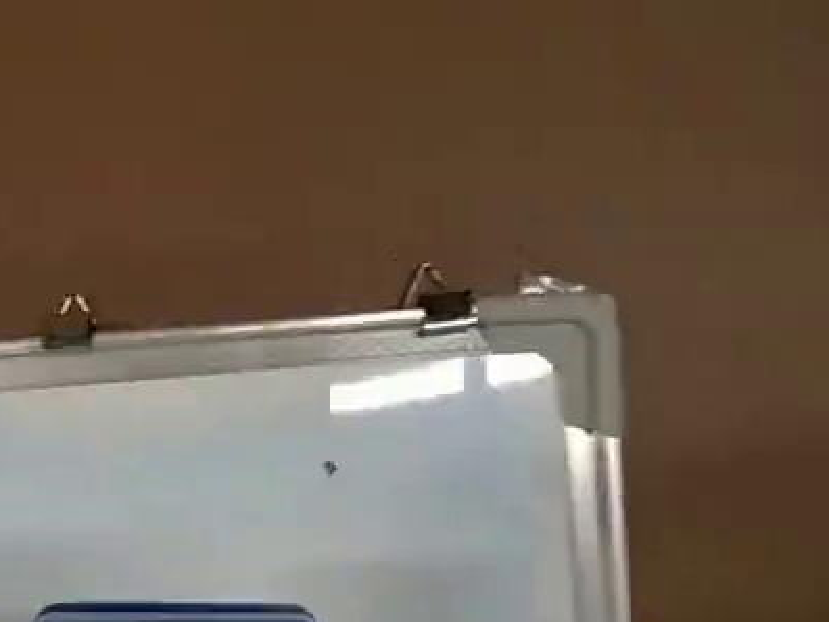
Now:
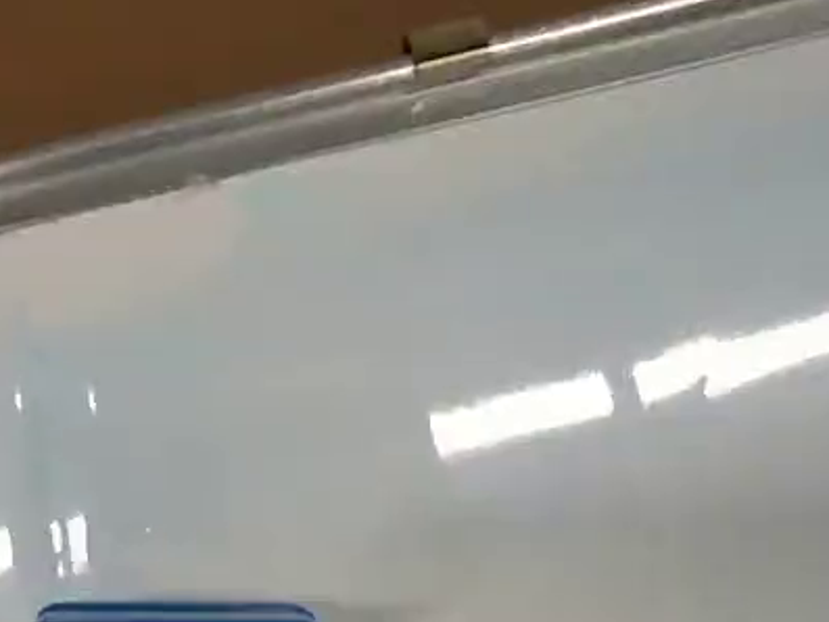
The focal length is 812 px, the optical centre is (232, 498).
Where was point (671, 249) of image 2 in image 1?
[197, 496]
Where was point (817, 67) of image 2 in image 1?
[311, 387]
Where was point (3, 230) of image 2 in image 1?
out of view
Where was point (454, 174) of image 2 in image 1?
[63, 420]
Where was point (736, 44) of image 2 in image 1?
[263, 361]
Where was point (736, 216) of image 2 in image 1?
[243, 479]
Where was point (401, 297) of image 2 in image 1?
[15, 502]
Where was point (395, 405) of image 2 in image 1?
[1, 575]
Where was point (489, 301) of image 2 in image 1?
[73, 513]
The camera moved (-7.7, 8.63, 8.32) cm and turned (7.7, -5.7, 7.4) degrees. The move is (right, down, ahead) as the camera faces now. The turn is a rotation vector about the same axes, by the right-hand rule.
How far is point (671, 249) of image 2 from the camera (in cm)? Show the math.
In image 1: (197, 496)
Lens distortion: small
Corrected for the turn = (197, 496) rotated by (-7.7, 5.7, -7.4) degrees = (285, 605)
Shift in x = 285 - 671 = -386 px
Pixels from centre = 285 - 232 = 53 px
Depth = (focal length * move right - pixels from centre * move ahead) / shift = (812 * (-7.7) - 53 * 8.32) / (-386) = (-6252.4 - 440.96) / (-386) = -6693.36 / (-386) = 17.3 cm
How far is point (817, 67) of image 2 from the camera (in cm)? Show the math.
In image 1: (311, 387)
Lens distortion: small
Corrected for the turn = (311, 387) rotated by (-7.7, 5.7, -7.4) degrees = (384, 481)
Shift in x = 384 - 817 = -433 px
Pixels from centre = 384 - 232 = 152 px
Depth = (focal length * move right - pixels from centre * move ahead) / shift = (812 * (-7.7) - 152 * 8.32) / (-433) = (-6252.4 - 1264.64) / (-433) = -7517.04 / (-433) = 17.4 cm
